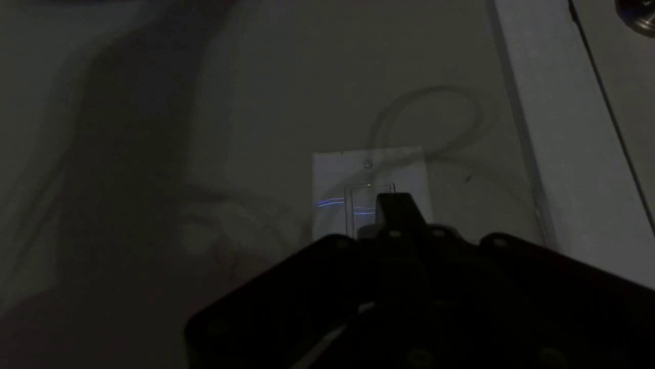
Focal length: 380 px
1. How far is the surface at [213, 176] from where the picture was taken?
27.7 centimeters
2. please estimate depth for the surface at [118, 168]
28.9 centimeters
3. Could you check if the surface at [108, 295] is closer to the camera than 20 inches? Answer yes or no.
Yes
